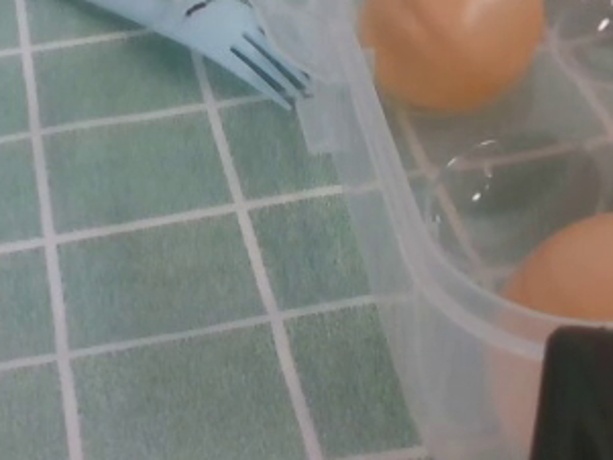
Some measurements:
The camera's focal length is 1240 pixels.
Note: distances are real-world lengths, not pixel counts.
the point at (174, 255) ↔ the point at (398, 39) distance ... 72 mm
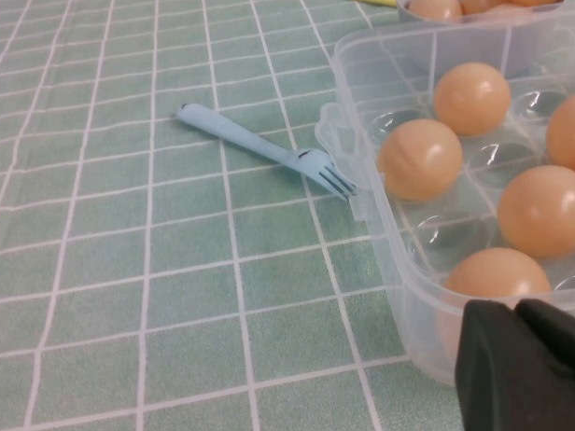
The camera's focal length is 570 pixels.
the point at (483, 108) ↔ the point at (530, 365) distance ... 262 mm
